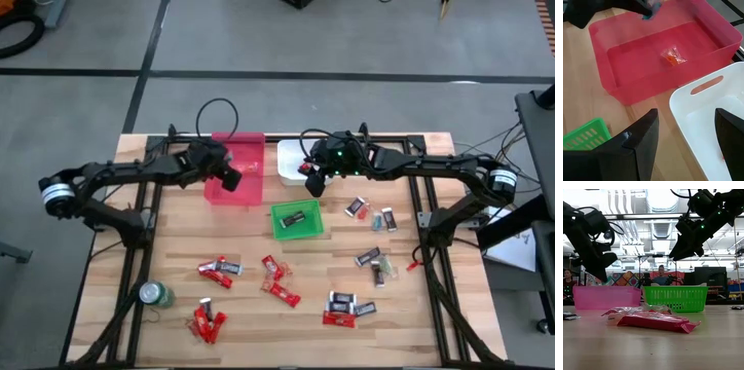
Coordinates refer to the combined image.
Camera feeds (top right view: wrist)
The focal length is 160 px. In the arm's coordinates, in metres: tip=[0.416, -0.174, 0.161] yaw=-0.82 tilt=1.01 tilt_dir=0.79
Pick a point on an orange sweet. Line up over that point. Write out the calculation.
Orange sweet: at (672, 56)
Spot straight below the gripper: (689, 169)
Gap right in the image ~ -0.026 m
Gap up in the image ~ 0.209 m
Image right, in the arm's axes = (cos(yaw), sin(yaw)) = (cos(-0.82), sin(-0.82)) = (0.682, -0.731)
Image up, in the arm's axes = (-sin(yaw), cos(yaw)) = (0.731, 0.682)
Move = gap right * image right + gap up * image up = -0.026 * (0.682, -0.731) + 0.209 * (0.731, 0.682) = (0.135, 0.162) m
Target = tip + move = (0.416, -0.174) + (0.135, 0.162) = (0.551, -0.012) m
Length of the move = sqrt(0.135**2 + 0.162**2) = 0.211 m
Lined up before moving (within 0.02 m)? 0.211 >= 0.02, so no
